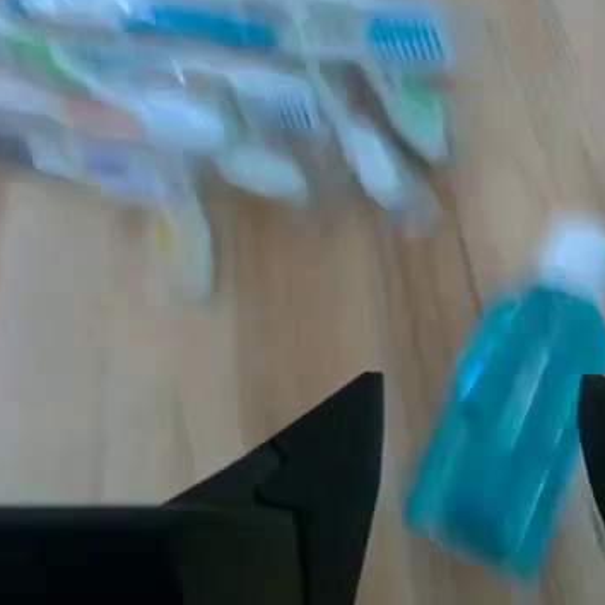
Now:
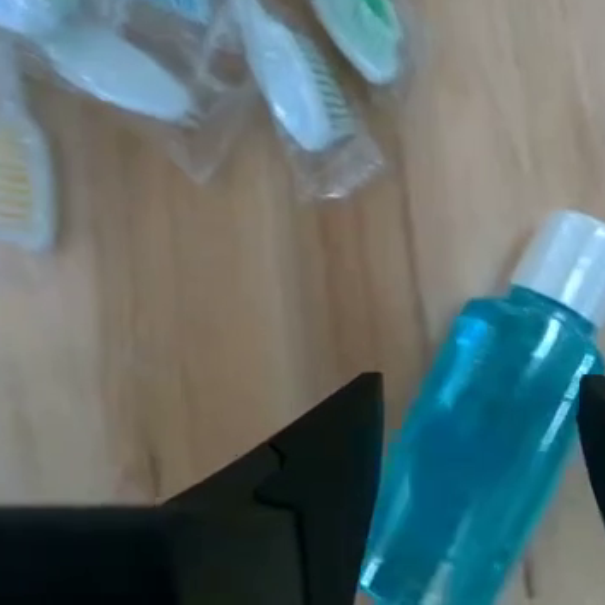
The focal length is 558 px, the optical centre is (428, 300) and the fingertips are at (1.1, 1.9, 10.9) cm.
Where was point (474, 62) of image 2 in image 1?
[502, 138]
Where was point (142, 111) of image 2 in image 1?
[273, 194]
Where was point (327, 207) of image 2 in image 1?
[403, 244]
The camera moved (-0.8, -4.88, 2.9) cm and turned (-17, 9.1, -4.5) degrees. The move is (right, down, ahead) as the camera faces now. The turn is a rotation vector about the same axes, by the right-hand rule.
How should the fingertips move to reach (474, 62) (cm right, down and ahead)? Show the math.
Match in image 1: (502, 138)
Lens distortion: small
With the camera's turn undone = (502, 138) rotated by (17, -9.1, 4.5) degrees = (438, -58)
Disparity in y = -58 - 62 = -120 px
Pixels from centre = -58 - 300 = -358 px
Depth = (focal length * move down - pixels from centre * move ahead) / disparity = (558 * (-4.88) - (-358) * 2.9) / (-120) = (-2723.04 - (-1038.2)) / (-120) = -1684.84 / (-120) = 14.0 cm
Right of the camera = (x - centre x) * depth / focal length = (474 - 428) * 14.0 / 558 = 1.2 cm
Down from the camera = (y - centre y) * depth / focal length = (62 - 300) * 14.0 / 558 = -6.0 cm
From the fingertips = (right, down, depth) - fingertips = (1.2, -6.0, 14.0) - (1.1, 1.9, 10.9) = (0.1, -7.9, 3.1) cm
Is that point where the fingertips would close? no
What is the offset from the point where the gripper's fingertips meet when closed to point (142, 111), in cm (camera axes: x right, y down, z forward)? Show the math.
Match in image 1: (273, 194)
Lens distortion: small
With the camera's turn undone = (273, 194) rotated by (17, -9.1, 4.5) degrees = (164, -26)
Disparity in y = -26 - 111 = -137 px
Pixels from centre = -26 - 300 = -326 px
Depth = (focal length * move down - pixels from centre * move ahead) / disparity = (558 * (-4.88) - (-326) * 2.9) / (-137) = (-2723.04 - (-945.4)) / (-137) = -1777.64 / (-137) = 13.0 cm
Right of the camera = (x - centre x) * depth / focal length = (142 - 428) * 13.0 / 558 = -6.7 cm
Down from the camera = (y - centre y) * depth / focal length = (111 - 300) * 13.0 / 558 = -4.4 cm
From the fingertips = (right, down, depth) - fingertips = (-6.7, -4.4, 13.0) - (1.1, 1.9, 10.9) = (-7.8, -6.3, 2.1) cm
Is that point where the fingertips would close? no
